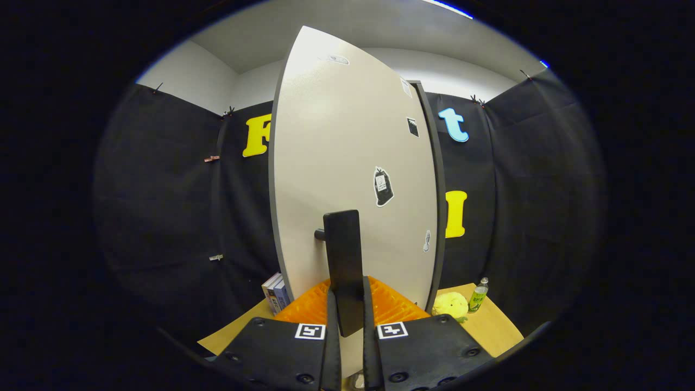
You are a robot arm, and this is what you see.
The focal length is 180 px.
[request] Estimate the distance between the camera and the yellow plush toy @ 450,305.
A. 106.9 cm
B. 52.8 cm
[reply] B. 52.8 cm
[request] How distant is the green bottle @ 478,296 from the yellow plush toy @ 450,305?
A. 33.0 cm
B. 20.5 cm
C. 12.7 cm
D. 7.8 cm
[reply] C. 12.7 cm
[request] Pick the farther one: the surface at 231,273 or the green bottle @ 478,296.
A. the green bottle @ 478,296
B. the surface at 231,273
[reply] B. the surface at 231,273
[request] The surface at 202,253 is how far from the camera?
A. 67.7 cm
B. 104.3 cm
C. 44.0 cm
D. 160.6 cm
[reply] A. 67.7 cm
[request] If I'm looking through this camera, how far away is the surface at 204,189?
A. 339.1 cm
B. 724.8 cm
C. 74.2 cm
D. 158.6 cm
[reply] C. 74.2 cm
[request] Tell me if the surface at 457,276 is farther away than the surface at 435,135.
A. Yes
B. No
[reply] A. Yes
